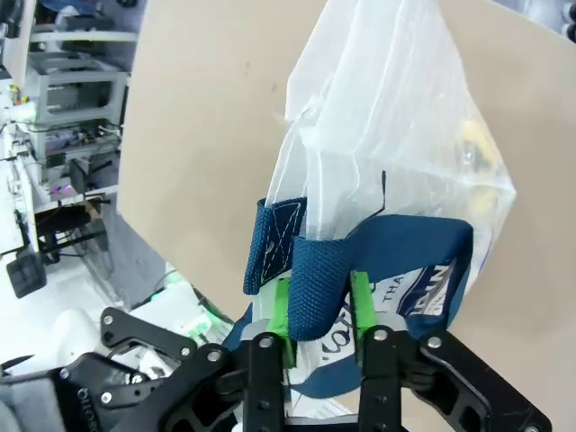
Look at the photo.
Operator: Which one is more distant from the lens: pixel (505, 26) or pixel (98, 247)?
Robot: pixel (98, 247)
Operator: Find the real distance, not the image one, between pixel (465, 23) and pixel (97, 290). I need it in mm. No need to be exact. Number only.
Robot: 3506
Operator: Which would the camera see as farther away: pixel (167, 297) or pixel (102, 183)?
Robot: pixel (102, 183)
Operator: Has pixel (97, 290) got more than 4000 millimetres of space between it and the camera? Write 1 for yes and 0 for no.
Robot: 0
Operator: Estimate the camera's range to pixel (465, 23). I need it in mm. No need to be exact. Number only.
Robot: 253
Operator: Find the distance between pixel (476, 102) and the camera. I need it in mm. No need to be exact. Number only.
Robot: 273
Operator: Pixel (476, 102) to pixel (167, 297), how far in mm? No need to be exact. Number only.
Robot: 802
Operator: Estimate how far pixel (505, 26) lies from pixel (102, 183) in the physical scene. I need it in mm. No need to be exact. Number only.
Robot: 2477
